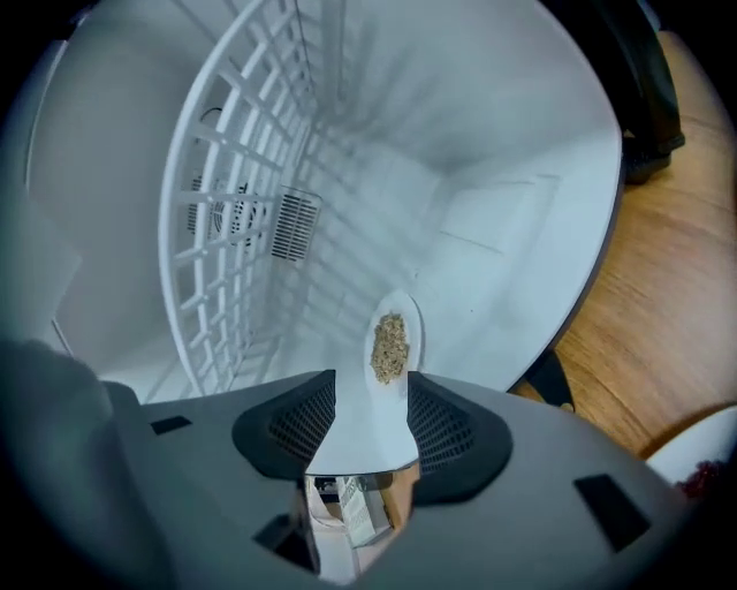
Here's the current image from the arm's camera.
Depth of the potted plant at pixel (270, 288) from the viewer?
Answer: This photo doesn't show any potted plant.
Where in the image can you see a plate?
Answer: (392, 345)
How much distance separates the camera from point (526, 308)?
Answer: Around 93 millimetres.
Please report the distance between the lens and point (495, 239).
Answer: Around 122 millimetres.
